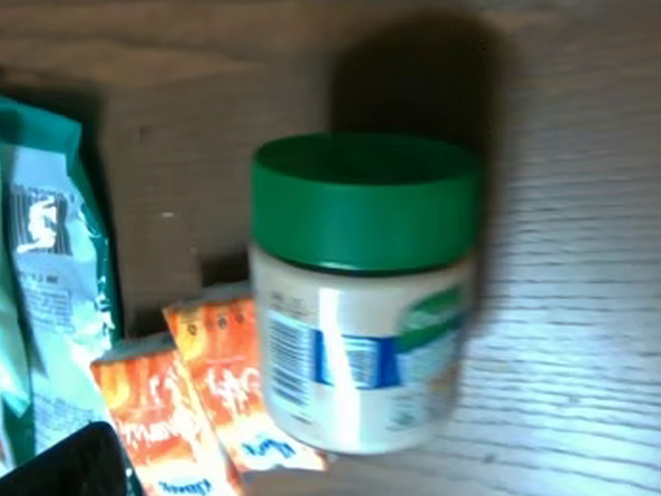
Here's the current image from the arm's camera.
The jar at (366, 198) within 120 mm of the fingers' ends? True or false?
true
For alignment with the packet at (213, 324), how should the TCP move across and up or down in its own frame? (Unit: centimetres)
left by 6.1 cm / down by 5.0 cm
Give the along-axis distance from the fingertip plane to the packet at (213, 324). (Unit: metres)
roughly 0.122 m
